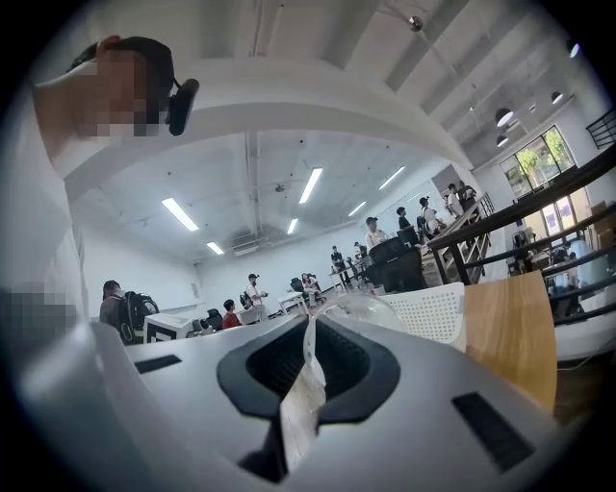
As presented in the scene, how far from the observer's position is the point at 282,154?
2.73 m

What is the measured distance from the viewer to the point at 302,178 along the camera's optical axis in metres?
3.71

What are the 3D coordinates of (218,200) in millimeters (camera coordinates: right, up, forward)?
(-2171, 1018, 2970)

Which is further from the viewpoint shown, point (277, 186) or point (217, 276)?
point (217, 276)

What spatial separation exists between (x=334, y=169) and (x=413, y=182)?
277.2 centimetres

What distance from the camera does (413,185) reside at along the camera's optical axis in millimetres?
4134

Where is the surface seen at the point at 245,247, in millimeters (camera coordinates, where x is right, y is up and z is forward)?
(-2469, -126, 5204)

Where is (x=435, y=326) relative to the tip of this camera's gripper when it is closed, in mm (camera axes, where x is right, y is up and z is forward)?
(397, -206, 233)

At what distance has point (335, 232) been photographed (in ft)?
19.74

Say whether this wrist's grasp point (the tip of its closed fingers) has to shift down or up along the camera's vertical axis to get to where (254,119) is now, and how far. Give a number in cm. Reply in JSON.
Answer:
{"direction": "up", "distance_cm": 83.8}

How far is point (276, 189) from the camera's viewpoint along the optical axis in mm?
2595

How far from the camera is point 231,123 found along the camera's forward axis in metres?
0.67

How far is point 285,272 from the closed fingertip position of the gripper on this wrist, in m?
5.40

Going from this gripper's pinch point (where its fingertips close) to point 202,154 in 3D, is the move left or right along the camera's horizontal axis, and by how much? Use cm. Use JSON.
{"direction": "left", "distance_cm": 179.6}

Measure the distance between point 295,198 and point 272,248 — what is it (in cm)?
216.1

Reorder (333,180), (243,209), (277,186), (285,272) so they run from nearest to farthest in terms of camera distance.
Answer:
(277,186) → (243,209) → (333,180) → (285,272)

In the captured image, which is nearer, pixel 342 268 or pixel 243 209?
pixel 243 209

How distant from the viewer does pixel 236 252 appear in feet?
16.64

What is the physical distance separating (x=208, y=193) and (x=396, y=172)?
16.193ft

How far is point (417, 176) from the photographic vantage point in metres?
3.93

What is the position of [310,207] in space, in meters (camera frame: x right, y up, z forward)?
(-0.042, 1.373, 5.286)

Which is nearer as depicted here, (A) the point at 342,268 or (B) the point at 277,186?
(B) the point at 277,186

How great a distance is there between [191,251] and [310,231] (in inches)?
178.16

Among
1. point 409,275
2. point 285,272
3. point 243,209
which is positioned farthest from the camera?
point 285,272

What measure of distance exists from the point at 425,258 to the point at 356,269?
3.15 metres

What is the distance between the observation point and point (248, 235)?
516.6cm

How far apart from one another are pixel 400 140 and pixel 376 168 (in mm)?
3643
